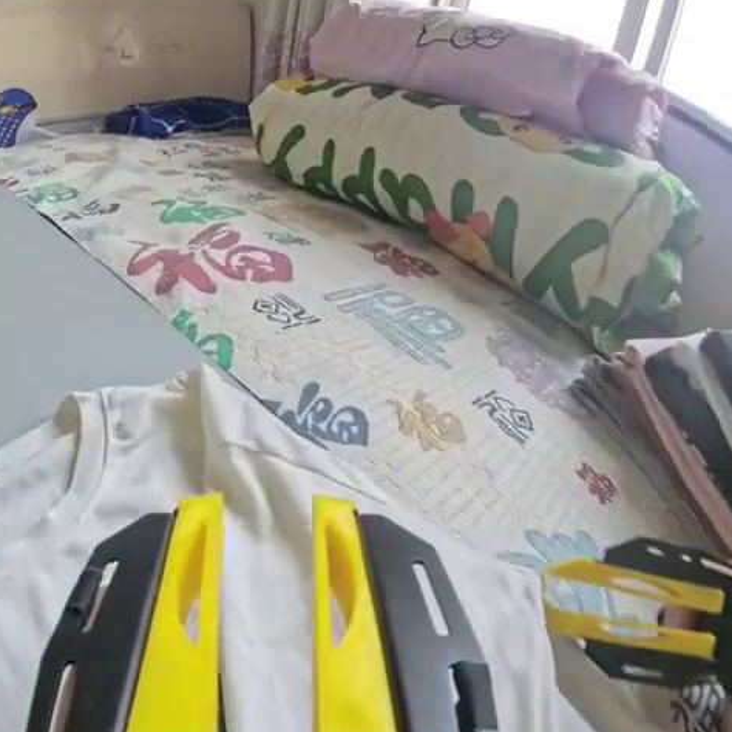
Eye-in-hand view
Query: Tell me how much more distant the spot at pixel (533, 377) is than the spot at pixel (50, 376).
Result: Approximately 283 mm
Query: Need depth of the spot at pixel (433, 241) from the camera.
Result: Approximately 1036 mm
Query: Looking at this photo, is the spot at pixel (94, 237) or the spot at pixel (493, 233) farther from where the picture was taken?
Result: The spot at pixel (493, 233)
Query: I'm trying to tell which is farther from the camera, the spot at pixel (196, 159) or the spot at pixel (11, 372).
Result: The spot at pixel (196, 159)
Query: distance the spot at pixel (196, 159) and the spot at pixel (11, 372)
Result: Approximately 1139 mm
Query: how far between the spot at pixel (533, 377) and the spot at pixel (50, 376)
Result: Approximately 620 mm
